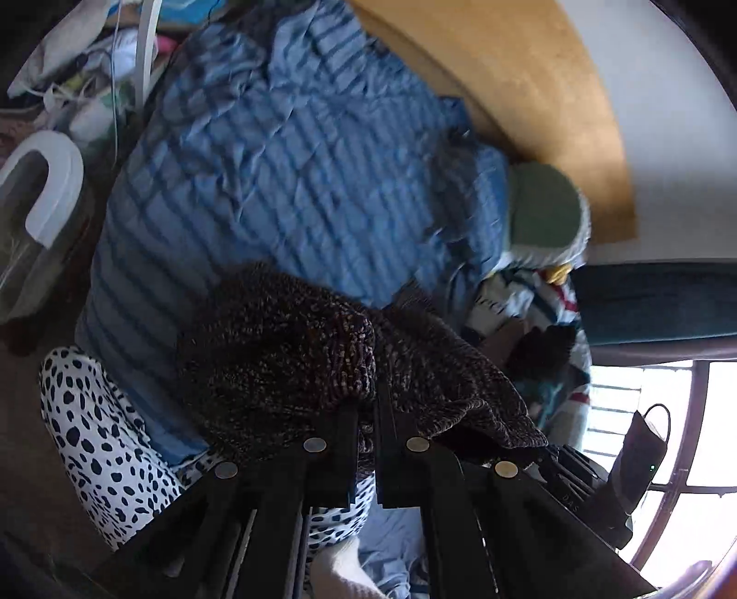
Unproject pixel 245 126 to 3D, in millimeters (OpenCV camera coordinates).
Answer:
(-192, -299, 348)

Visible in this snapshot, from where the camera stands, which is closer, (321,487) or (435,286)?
(321,487)

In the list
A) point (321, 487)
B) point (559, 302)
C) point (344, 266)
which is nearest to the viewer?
point (321, 487)

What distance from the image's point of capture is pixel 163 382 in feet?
1.00

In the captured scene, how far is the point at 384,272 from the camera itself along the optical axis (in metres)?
0.56

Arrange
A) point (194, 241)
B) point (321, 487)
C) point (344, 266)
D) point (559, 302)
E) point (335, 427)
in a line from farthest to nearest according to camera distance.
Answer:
point (559, 302)
point (344, 266)
point (194, 241)
point (335, 427)
point (321, 487)

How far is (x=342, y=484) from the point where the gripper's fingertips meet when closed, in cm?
6.5

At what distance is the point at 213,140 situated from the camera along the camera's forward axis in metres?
0.33

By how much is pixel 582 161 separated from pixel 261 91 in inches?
37.53

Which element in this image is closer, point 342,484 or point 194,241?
point 342,484

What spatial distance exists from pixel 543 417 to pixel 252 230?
0.70 m

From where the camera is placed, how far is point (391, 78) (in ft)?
1.53

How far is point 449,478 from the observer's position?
6.2cm

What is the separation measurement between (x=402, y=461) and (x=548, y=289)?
83.1 centimetres

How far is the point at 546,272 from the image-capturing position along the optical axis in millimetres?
687

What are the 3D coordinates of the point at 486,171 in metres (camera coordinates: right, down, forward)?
(0.300, -0.362, 0.604)

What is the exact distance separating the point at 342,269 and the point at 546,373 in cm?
50.0

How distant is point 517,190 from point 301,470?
884 mm

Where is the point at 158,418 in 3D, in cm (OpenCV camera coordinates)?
(-28.7, 14.2, 29.5)

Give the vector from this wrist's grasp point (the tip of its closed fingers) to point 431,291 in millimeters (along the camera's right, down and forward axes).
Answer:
(151, -90, 519)

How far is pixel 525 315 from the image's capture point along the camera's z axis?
0.72 m

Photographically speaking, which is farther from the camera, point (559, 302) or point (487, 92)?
point (559, 302)

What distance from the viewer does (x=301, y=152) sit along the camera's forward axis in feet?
1.40

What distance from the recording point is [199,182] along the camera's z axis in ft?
1.07

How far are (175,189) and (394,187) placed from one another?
43.2cm

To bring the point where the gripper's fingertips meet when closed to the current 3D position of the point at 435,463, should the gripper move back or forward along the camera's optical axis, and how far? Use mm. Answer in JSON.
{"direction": "back", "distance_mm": 62}

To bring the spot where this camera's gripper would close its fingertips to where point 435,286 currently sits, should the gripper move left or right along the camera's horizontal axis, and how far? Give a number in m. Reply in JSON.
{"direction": "right", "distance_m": 0.161}
